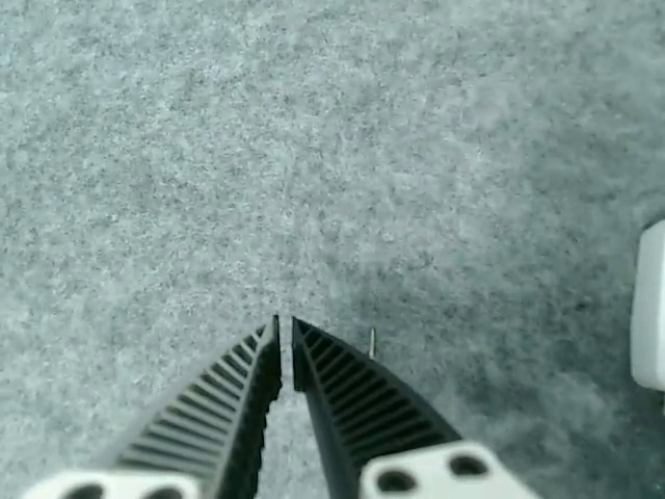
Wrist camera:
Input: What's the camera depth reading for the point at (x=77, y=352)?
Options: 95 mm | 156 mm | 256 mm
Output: 156 mm
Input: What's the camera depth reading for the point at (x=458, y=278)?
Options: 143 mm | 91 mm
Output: 143 mm
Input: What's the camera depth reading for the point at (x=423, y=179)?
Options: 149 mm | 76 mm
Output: 149 mm
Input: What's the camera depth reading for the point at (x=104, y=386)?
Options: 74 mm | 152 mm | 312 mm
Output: 152 mm
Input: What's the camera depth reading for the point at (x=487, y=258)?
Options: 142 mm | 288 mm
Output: 142 mm
